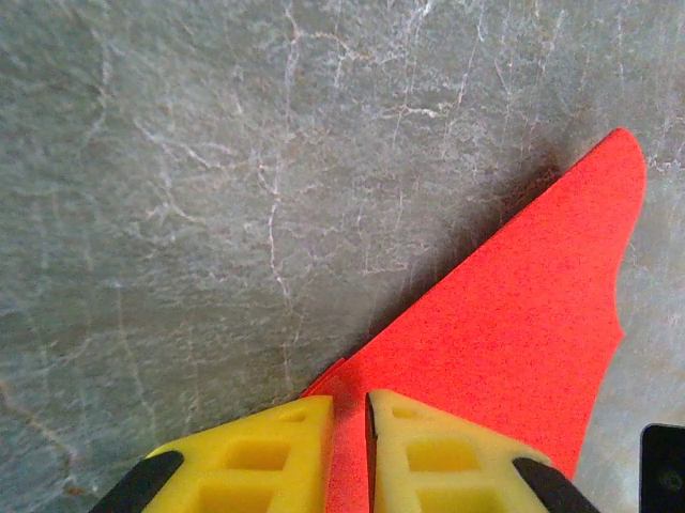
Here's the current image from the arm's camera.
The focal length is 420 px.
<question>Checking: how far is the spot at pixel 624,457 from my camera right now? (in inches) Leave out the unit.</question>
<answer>11.5</answer>
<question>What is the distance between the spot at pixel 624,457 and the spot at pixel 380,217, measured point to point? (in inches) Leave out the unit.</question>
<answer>12.5</answer>
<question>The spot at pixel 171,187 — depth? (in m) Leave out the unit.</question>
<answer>0.061</answer>
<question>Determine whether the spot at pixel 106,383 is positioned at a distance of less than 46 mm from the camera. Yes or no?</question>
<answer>No.</answer>
